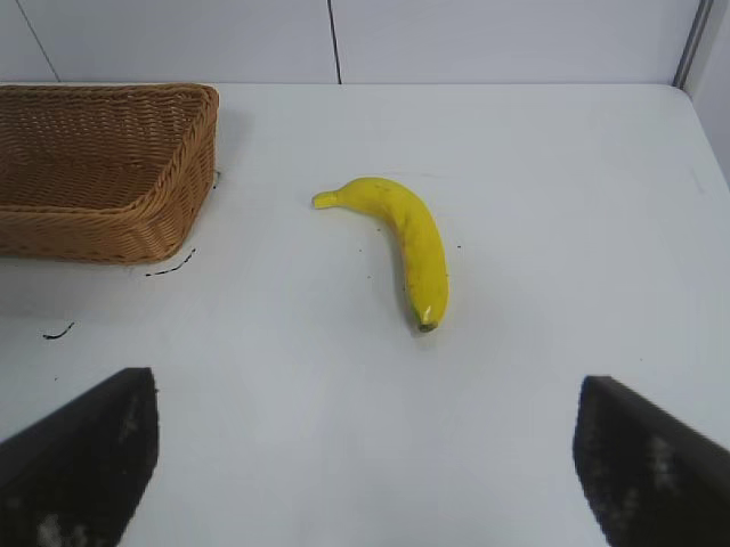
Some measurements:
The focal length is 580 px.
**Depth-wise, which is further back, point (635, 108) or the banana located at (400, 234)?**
Point (635, 108)

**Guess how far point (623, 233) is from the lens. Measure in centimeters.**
~47.1 cm

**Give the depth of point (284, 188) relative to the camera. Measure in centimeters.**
~53.3 cm

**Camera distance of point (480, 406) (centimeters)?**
~37.5 cm

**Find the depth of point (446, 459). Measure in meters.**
~0.353 m

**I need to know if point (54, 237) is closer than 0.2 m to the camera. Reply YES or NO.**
NO

